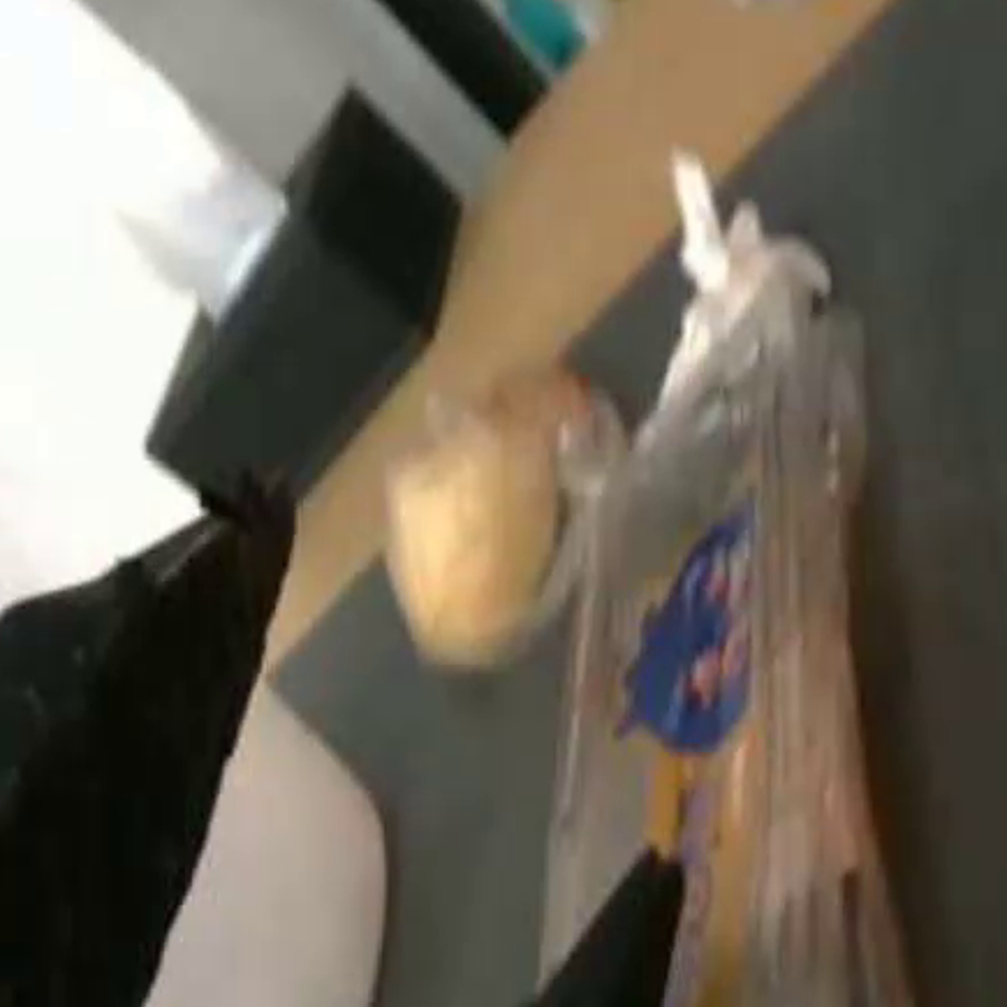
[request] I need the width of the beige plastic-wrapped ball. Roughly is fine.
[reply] Close to 67 mm.
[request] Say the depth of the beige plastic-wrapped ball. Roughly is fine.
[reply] Its depth is about 416 mm.
